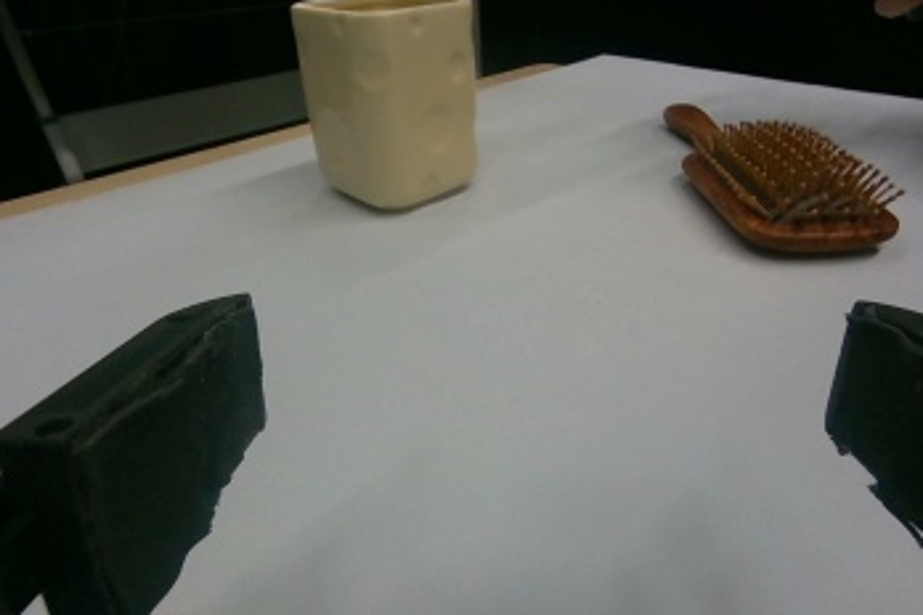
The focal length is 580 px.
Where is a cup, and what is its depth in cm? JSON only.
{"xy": [383, 41], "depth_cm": 29.1}
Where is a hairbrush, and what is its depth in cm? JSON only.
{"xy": [802, 197], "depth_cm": 29.4}
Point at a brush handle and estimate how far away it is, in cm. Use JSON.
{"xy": [690, 125], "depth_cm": 43.2}
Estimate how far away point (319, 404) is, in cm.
21.4
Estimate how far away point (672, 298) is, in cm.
26.7
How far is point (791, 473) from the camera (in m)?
0.183
